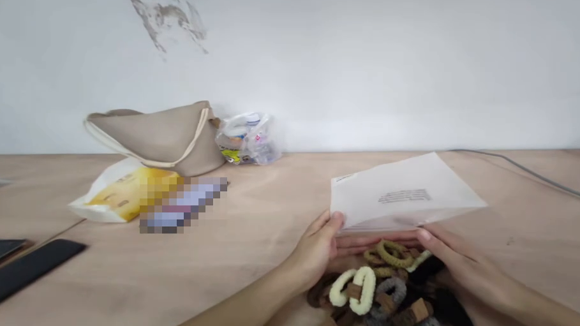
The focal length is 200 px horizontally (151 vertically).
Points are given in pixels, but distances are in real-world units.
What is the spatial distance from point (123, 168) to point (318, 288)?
0.486 meters

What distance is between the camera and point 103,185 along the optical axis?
0.465 m

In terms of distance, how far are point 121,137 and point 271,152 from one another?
0.323m

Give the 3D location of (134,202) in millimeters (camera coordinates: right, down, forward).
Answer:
(-287, 97, 469)

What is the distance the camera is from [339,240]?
0.933ft

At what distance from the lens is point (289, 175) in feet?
1.657

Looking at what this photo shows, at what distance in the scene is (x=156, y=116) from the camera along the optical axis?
0.520 meters

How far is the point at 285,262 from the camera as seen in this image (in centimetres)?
24.0

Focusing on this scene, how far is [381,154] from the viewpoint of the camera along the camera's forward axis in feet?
1.661

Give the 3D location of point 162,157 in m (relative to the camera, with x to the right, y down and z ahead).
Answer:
(-0.285, -0.020, 0.538)

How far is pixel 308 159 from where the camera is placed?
559 millimetres

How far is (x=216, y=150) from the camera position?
0.582 metres

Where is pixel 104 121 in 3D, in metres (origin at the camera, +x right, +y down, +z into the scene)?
(-0.392, -0.125, 0.522)

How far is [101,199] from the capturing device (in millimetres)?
449
